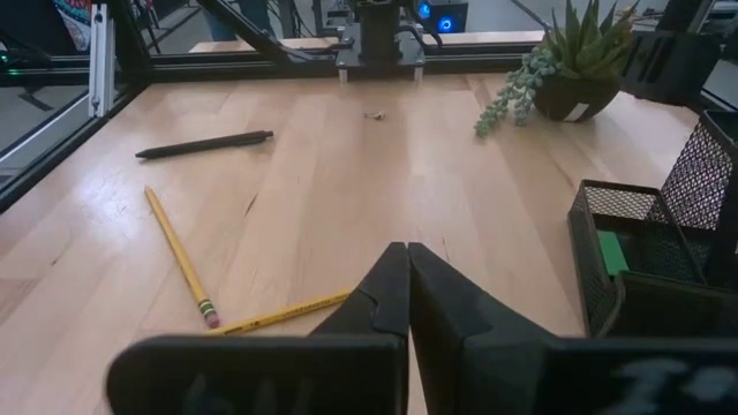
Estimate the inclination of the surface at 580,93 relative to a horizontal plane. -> Approx. 76°.
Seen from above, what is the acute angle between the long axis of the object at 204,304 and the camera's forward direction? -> Approx. 36°.
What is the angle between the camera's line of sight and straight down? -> Approx. 49°.
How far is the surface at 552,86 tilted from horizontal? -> Approx. 77°.
